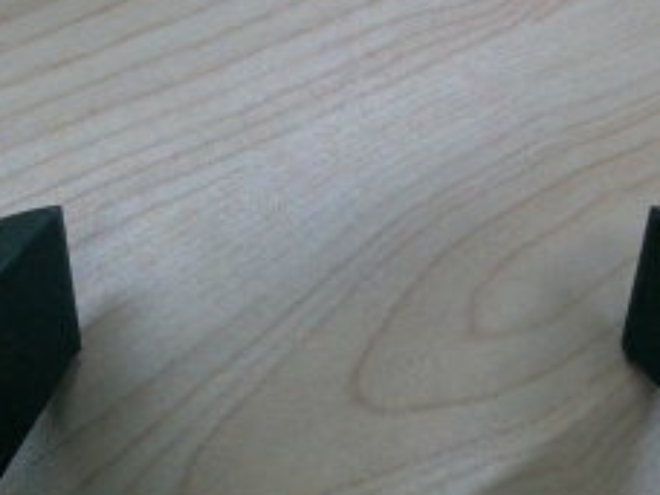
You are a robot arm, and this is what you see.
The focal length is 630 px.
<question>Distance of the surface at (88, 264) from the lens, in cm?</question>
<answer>That's 11.3 centimeters.</answer>
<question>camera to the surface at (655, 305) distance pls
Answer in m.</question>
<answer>The surface at (655, 305) sits about 0.091 meters away.</answer>
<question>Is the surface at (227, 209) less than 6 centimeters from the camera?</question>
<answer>No.</answer>
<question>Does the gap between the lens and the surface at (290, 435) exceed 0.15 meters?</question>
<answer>No.</answer>
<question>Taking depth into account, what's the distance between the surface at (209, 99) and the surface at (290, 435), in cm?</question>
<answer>Approximately 6.9 centimeters.</answer>
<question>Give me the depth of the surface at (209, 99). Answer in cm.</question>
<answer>I'd say 12.9 centimeters.</answer>
